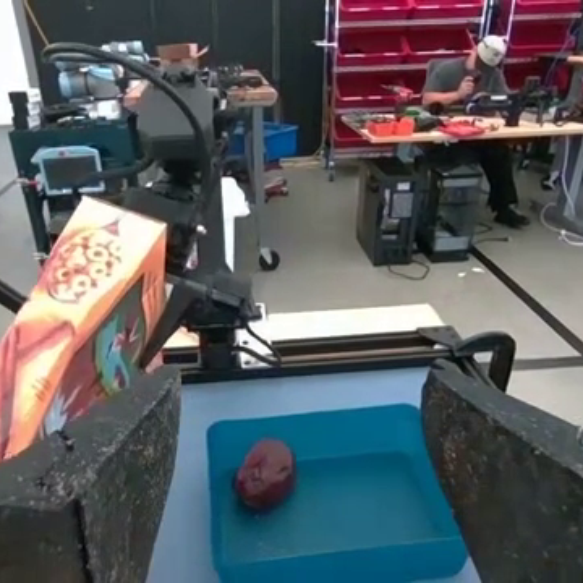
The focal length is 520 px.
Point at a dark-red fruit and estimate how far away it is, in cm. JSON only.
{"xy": [264, 480], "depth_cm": 55.2}
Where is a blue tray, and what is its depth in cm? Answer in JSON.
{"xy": [361, 527], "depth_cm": 54.7}
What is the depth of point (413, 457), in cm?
61.6
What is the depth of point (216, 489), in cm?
58.8
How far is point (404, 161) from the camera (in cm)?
309.6
